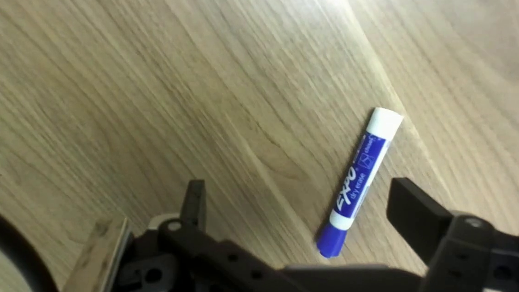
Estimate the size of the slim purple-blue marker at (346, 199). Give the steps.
Real size ≈ 12.5 cm
Edge pixels: (321, 254), (389, 109)
Size in the image = √((389 − 321)² + (254 − 109)²) = 160 px
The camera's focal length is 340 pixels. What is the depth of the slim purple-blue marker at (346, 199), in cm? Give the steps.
Depth = focal length × real size ÷ size in the image = 340 × 12.5 ÷ 160 = 26.6 cm
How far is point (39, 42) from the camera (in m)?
0.238
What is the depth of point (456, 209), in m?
0.263
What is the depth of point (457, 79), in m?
0.231
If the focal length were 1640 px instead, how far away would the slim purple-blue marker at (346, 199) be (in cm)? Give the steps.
Depth = focal length × real size ÷ size in the image = 1640 × 12.5 ÷ 160 = 128.1 cm
